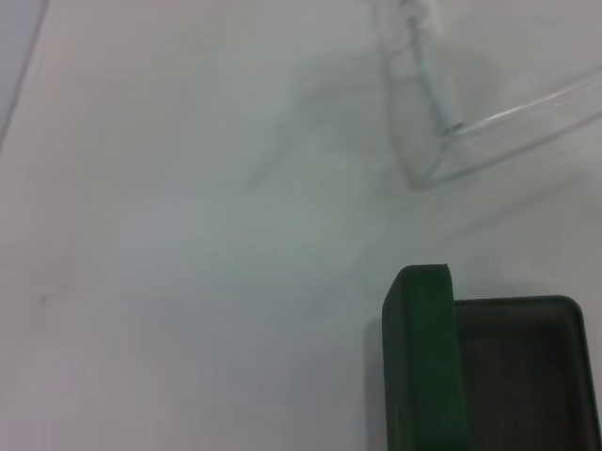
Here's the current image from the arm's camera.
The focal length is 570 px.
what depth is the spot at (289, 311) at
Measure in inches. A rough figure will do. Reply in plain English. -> The spot at (289, 311) appears at a camera distance of 11 inches.
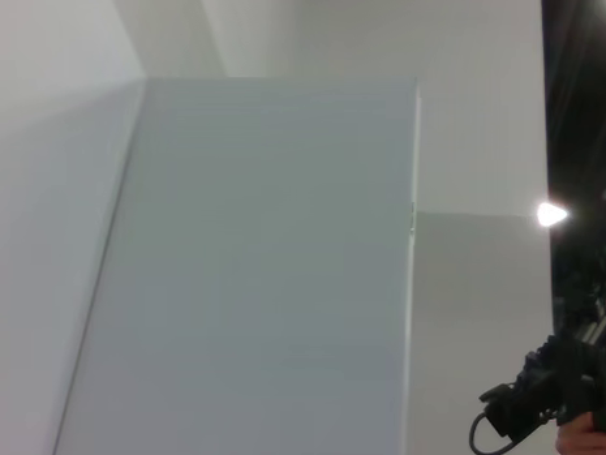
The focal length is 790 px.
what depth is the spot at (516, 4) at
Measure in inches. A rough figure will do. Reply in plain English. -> The spot at (516, 4) appears at a camera distance of 95 inches.
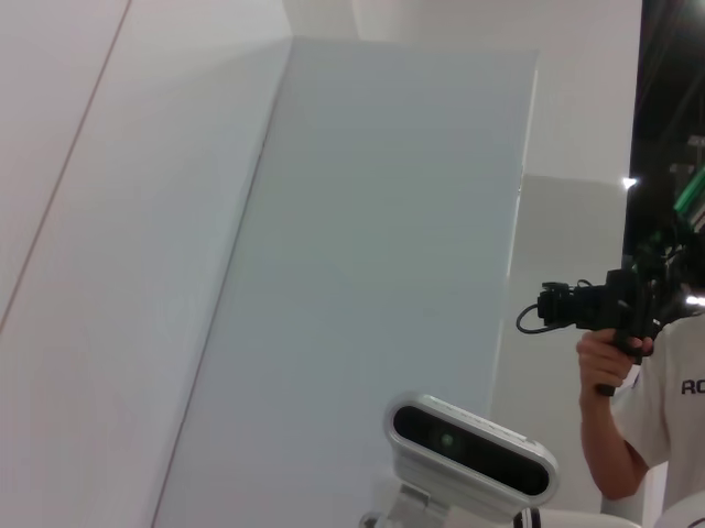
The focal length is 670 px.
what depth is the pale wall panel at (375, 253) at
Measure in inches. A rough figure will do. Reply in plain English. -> The pale wall panel at (375, 253) appears at a camera distance of 36 inches.
